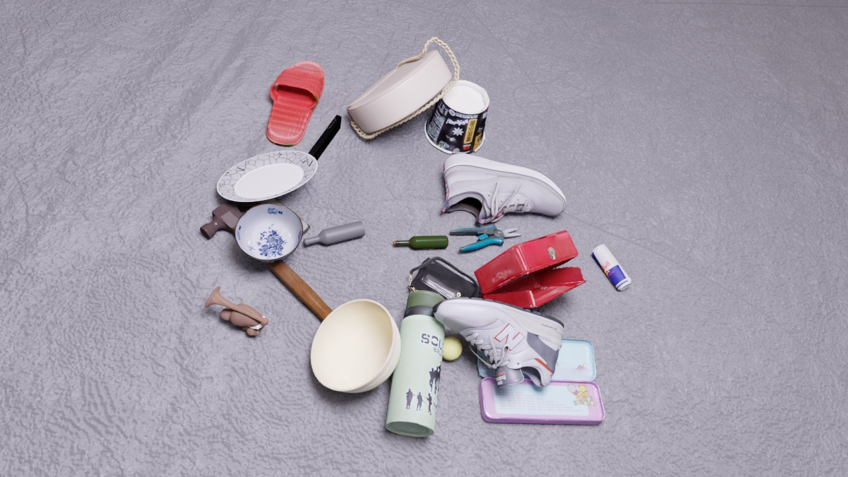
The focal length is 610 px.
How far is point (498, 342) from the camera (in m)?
0.934
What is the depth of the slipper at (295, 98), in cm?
129.0
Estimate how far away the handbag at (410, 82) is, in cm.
126.1
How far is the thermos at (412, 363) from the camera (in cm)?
98.6
